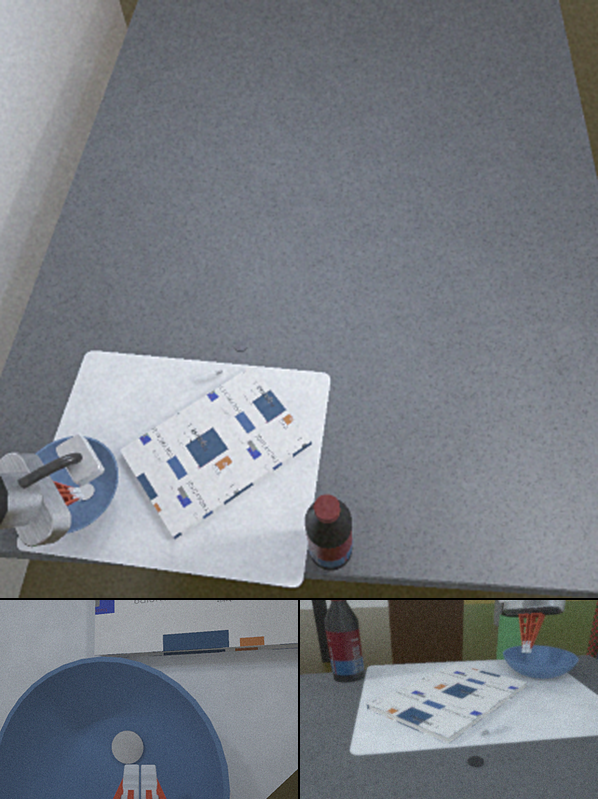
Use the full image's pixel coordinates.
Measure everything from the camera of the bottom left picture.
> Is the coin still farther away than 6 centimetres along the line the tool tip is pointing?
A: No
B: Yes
A: No
